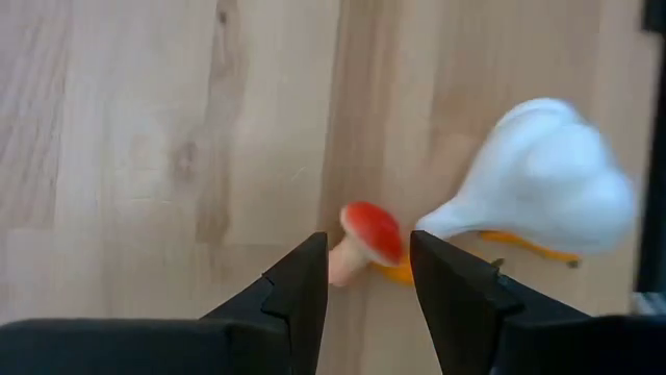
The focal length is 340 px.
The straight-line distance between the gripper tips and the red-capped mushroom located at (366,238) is 12 mm.
